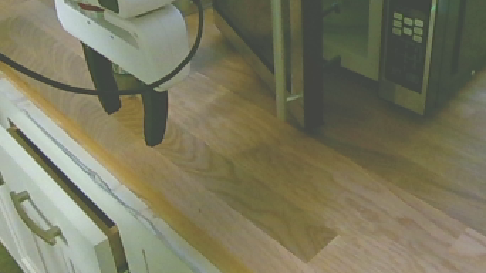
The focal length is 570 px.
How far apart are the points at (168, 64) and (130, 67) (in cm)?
5.4
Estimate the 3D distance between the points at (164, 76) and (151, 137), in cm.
11.1
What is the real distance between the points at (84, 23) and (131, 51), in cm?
8.8
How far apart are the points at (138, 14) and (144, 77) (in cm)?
7.0
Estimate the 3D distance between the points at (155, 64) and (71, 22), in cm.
16.0
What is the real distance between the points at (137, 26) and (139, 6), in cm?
1.9
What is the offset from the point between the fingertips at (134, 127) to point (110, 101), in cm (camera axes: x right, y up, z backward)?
-3.2, 2.8, -1.2
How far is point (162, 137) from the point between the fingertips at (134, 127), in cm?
4.9
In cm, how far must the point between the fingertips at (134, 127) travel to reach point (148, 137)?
5.3
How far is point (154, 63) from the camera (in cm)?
51.4
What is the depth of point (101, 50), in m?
0.58
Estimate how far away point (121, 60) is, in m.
0.56
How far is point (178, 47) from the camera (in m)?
0.53
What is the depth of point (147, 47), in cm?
50.6
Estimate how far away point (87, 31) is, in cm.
59.3
